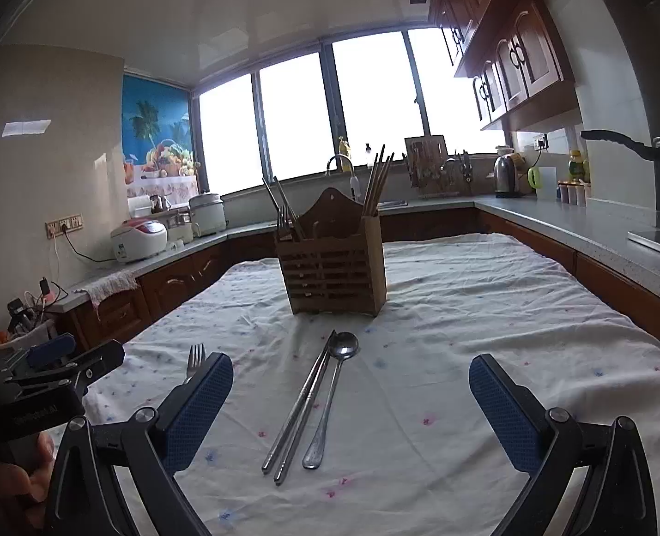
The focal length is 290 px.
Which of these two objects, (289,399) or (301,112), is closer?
(289,399)

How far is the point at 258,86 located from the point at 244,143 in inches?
21.42

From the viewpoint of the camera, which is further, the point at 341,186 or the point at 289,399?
the point at 341,186

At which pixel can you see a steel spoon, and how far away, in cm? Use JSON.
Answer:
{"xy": [332, 399], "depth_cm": 24.3}

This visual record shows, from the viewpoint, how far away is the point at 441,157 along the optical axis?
5.266 feet

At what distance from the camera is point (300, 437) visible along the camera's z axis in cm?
20.0

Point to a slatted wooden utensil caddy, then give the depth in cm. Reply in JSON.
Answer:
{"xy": [334, 274], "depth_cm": 40.6}

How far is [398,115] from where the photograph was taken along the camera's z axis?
6.257 ft

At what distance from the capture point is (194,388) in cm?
8.0

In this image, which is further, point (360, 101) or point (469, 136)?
point (360, 101)

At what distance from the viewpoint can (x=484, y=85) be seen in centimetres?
129.3

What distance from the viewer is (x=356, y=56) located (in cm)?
183.2

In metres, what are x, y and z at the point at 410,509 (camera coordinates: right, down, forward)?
(0.045, 0.144, 0.118)

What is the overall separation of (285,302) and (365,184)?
1.613 meters

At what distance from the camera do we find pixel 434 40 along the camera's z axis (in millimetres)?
1617

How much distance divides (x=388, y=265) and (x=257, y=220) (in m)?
1.848

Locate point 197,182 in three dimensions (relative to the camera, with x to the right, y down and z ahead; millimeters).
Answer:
(-1238, -792, 2365)

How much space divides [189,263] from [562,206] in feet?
5.576

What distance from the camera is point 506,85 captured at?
3.317 ft
